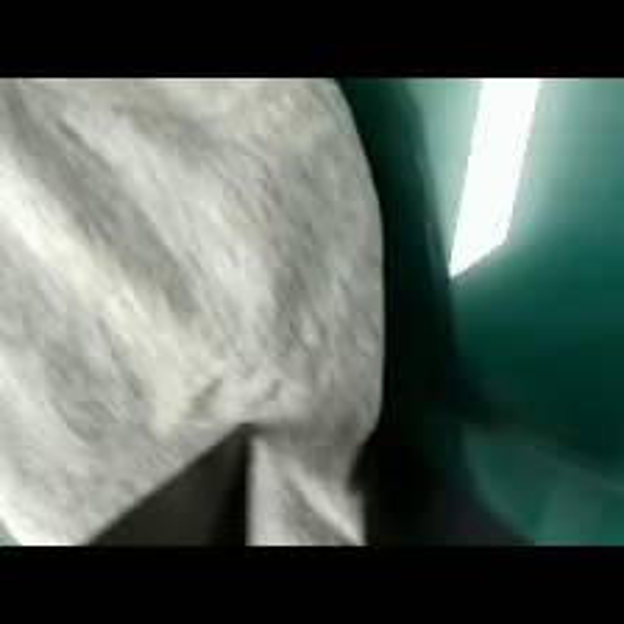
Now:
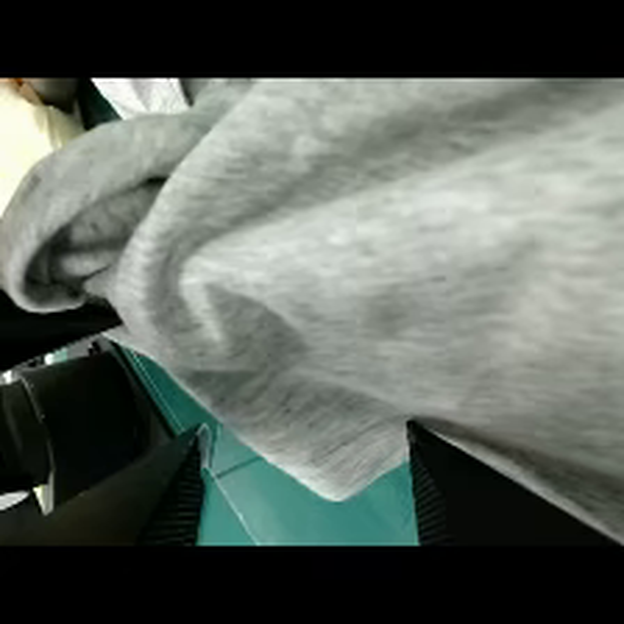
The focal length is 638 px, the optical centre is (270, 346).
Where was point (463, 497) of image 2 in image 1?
on the gripper
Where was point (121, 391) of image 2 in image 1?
out of view
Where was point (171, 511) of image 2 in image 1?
on the gripper
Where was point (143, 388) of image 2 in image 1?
out of view
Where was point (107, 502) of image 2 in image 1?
on the gripper
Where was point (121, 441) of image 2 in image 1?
out of view
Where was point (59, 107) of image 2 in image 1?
out of view
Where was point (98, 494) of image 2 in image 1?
on the gripper
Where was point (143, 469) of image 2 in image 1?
on the gripper
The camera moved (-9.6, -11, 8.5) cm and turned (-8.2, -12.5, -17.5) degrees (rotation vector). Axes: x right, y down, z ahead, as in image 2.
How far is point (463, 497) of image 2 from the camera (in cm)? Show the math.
Match in image 1: it moves with the camera, so can't triangulate
Depth: about 12.3 cm
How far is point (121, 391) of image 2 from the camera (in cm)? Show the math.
Match in image 1: out of view, so can't triangulate
Depth: about 51.5 cm
